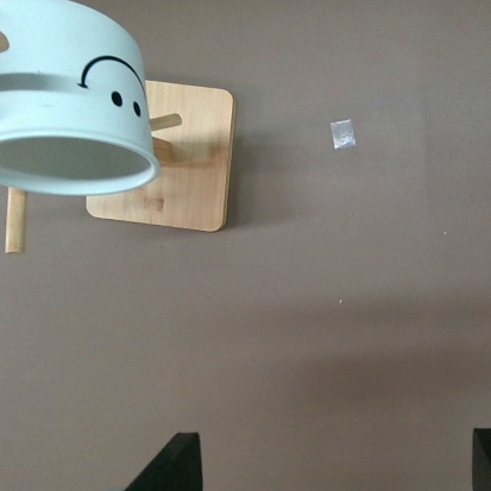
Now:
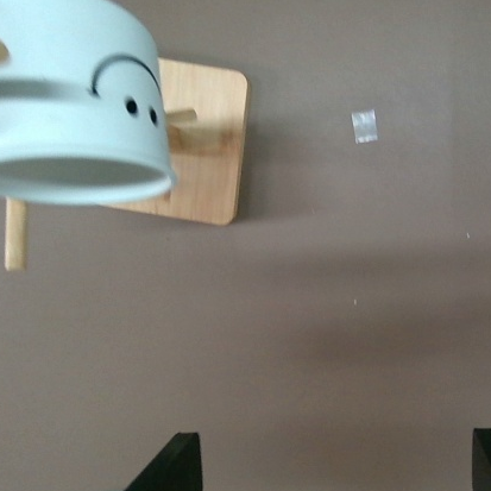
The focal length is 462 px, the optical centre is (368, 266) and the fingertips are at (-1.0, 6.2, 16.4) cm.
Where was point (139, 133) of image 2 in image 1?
[124, 121]
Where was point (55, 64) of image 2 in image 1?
[50, 61]
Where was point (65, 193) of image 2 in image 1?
[60, 183]
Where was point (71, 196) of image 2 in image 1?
[65, 187]
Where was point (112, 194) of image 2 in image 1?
[102, 186]
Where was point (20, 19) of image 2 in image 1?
[21, 22]
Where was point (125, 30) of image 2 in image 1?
[113, 36]
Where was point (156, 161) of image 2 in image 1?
[139, 146]
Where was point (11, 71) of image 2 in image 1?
[11, 65]
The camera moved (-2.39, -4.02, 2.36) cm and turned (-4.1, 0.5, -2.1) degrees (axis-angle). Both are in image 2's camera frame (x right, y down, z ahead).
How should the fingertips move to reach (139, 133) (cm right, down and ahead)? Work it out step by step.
In image 1: (124, 121)
Lens distortion: small
Without the rotation = (124, 121) rotated by (4.1, -0.5, 2.1) degrees = (119, 74)
Shift in y = 74 - 133 = -59 px
Pixels from centre = 74 - 266 = -192 px
Depth = (focal length * move down - pixels from centre * move ahead) / shift = (462 * (-4.02) - (-192) * 2.36) / (-59) = (-1857.24 - (-453.12)) / (-59) = -1404.12 / (-59) = 23.8 cm
Right of the camera ~ -11.9 cm
Down from the camera ~ -7.0 cm
Offset = (right, down, depth) - fingertips = (-11.9, -7.0, 23.8) - (-1.0, 6.2, 16.4) = (-10.9, -13.2, 7.4) cm
Would the fingertips close on that exact spot? no
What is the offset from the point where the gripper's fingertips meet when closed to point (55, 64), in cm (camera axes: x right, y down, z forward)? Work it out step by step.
In image 1: (50, 61)
Lens distortion: small
Without the rotation = (50, 61) rotated by (4.1, -0.5, 2.1) degrees = (41, 6)
Shift in y = 6 - 64 = -58 px
Pixels from centre = 6 - 266 = -260 px
Depth = (focal length * move down - pixels from centre * move ahead) / shift = (462 * (-4.02) - (-260) * 2.36) / (-58) = (-1857.24 - (-613.6)) / (-58) = -1243.64 / (-58) = 21.4 cm
Right of the camera ~ -14.7 cm
Down from the camera ~ -9.5 cm
Offset = (right, down, depth) - fingertips = (-14.7, -9.5, 21.4) - (-1.0, 6.2, 16.4) = (-13.7, -15.7, 5.0) cm
Would the fingertips close on that exact spot? no
